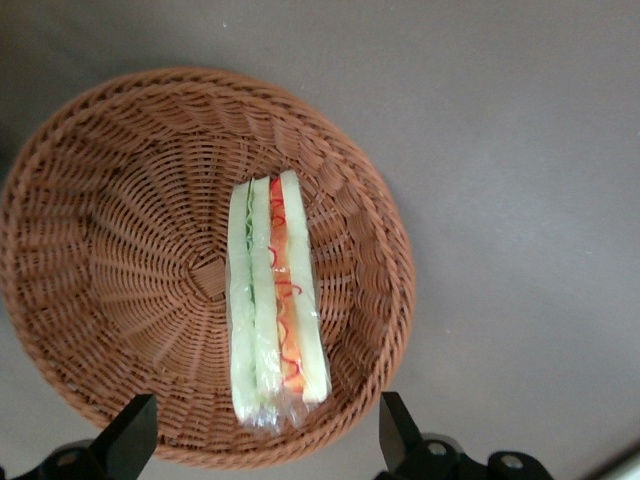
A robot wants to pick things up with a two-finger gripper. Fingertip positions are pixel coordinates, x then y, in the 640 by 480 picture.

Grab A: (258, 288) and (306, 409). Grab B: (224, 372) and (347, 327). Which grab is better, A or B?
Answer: B

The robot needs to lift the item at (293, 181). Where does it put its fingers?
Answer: [[217, 313], [348, 374]]

